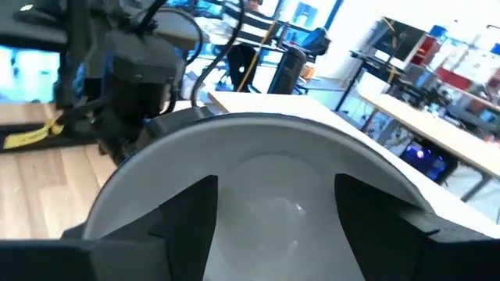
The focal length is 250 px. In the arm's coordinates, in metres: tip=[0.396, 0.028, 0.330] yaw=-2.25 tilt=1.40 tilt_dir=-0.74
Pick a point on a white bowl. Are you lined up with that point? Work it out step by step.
White bowl: pixel (273, 183)
Going straight down, the gripper lands at: (260, 220)
Error right in the image ≈ -0.001 m
Error up in the image ≈ 0.007 m
Image right, in the arm's axes = (cos(yaw), sin(yaw)) = (cos(-2.25), sin(-2.25)) = (-0.628, -0.778)
Image up, in the arm's axes = (-sin(yaw), cos(yaw)) = (0.778, -0.628)
Move = error right × image right + error up × image up = -0.001 × (-0.628, -0.778) + 0.007 × (0.778, -0.628) = (0.006, -0.004) m
Target = tip + move = (0.396, 0.028) + (0.006, -0.004) = (0.402, 0.024) m
Length of the move = √(0.006² + (-0.004)²) = 0.007 m
Lined up (within 0.02 m)? 0.007 < 0.02, so yes
